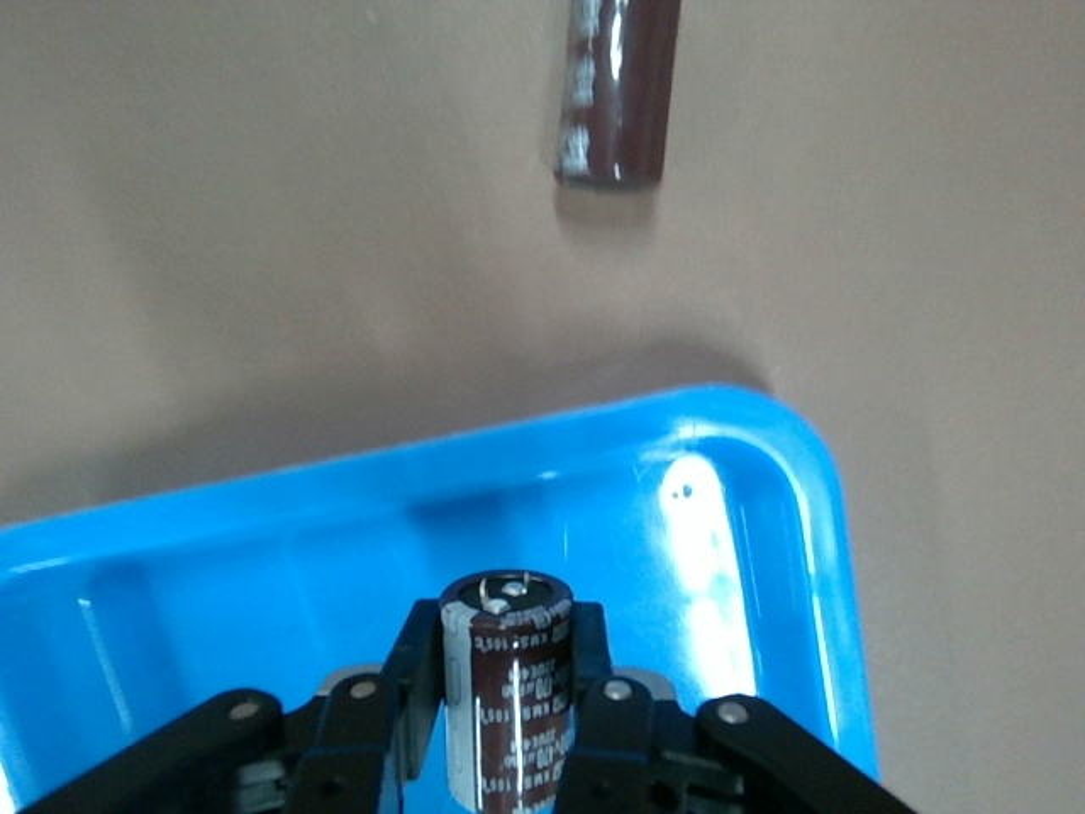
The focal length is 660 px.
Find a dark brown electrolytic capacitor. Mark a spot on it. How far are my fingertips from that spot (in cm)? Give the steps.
Where the fingertips would meet: at (506, 662), depth ~ 16.4 cm
Dark brown electrolytic capacitor: at (619, 68), depth ~ 16.0 cm
Ahead = object depth - fingertip depth = 16.0 - 16.4 = -0.4 cm
Right of the fingertips ~ 2.8 cm
Down from the fingertips ~ -14.7 cm
Total distance = sqrt(ahead**2 + right**2 + down**2) = sqrt((-0.4)**2 + 2.8**2 + (-14.7)**2) = 15.0 cm
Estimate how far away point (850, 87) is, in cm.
18.5
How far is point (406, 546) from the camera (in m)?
0.211
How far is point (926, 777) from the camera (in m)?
0.226
